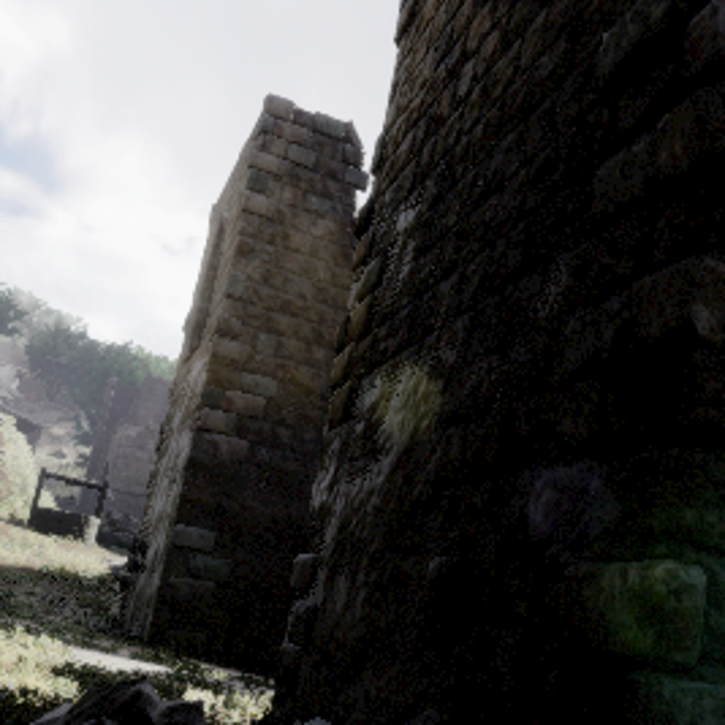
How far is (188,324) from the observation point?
21.6 meters

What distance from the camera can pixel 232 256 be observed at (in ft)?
55.0

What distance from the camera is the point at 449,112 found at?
25.1 feet

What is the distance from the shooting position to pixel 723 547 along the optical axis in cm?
325

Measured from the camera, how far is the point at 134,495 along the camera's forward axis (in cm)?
4676

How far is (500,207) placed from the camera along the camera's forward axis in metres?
5.89

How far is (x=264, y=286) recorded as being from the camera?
16.6 metres
